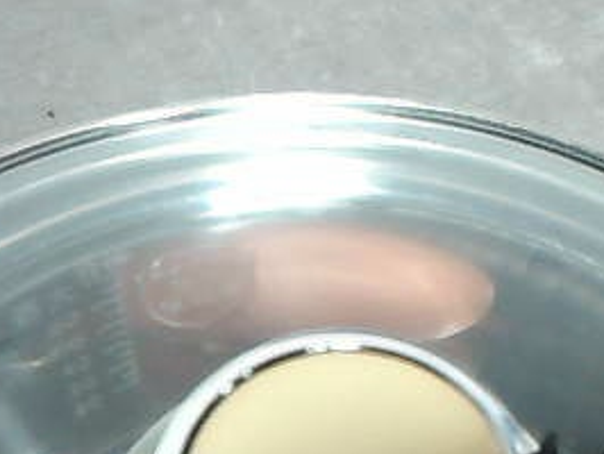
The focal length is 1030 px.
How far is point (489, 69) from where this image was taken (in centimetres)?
44.1

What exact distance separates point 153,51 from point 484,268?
0.258 m

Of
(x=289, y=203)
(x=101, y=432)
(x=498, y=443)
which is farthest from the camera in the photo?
(x=289, y=203)

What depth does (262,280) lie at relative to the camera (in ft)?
0.715

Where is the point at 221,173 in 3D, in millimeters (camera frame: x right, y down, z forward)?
(-18, -12, 231)

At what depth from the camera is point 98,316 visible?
21.5 cm

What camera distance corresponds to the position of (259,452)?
109 mm

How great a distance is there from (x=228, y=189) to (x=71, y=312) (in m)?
0.043

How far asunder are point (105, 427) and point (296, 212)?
0.201 feet

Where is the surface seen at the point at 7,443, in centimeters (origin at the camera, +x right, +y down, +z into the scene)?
(-5.8, 4.3, 20.3)

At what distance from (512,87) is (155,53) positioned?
5.94 inches

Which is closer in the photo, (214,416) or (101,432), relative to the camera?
(214,416)

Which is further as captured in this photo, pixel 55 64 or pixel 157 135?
pixel 55 64

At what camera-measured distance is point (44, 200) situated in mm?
224

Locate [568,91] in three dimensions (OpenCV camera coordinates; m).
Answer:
(0.112, -0.057, 0.433)

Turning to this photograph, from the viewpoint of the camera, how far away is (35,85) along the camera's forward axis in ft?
1.412

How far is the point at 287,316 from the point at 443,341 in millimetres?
33

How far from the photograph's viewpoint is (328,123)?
0.776 feet

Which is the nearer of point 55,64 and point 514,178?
point 514,178

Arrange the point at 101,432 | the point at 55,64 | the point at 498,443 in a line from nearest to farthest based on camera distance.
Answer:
the point at 498,443
the point at 101,432
the point at 55,64

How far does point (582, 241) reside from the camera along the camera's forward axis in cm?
22.1

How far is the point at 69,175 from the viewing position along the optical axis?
0.228 m

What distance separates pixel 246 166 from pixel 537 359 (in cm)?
7.6
